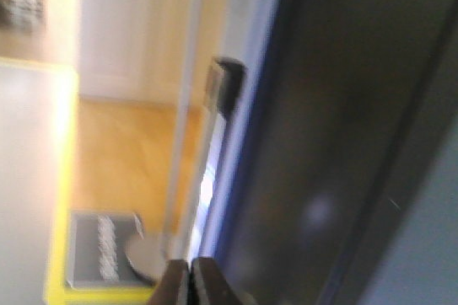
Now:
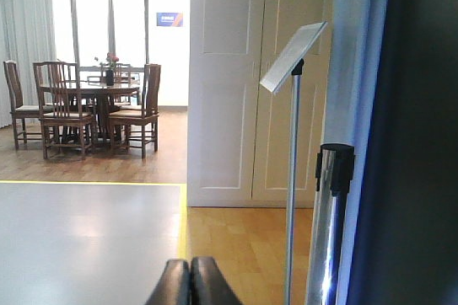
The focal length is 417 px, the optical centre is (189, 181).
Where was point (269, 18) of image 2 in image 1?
out of view
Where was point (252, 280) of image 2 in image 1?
[138, 179]
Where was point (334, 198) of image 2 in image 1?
[221, 116]
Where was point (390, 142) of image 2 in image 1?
[281, 62]
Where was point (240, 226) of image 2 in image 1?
[131, 122]
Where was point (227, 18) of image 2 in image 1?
out of view
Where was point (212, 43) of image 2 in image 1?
out of view
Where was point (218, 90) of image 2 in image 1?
out of view
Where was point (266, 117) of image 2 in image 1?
[168, 6]
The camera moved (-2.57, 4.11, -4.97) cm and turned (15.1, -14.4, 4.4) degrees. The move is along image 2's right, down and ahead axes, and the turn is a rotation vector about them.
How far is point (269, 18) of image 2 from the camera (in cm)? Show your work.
Match in image 1: out of view, so can't triangulate
Depth ≈ 244.8 cm
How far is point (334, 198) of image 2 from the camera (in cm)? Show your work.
Match in image 1: (221, 116)
Lens distortion: small
With the camera's turn undone = (221, 116) rotated by (-15.1, 14.4, -4.4) degrees = (330, 220)
Shift in y = 220 - 198 = 22 px
Pixels from centre = 220 - 181 = 39 px
Depth = (focal length × move down - pixels from centre × move ahead) / shift = (417 × 4.11 - 39 × (-4.97)) / 22 = (1713.87 - (-193.83)) / 22 = 1907.7 / 22 = 86.7 cm
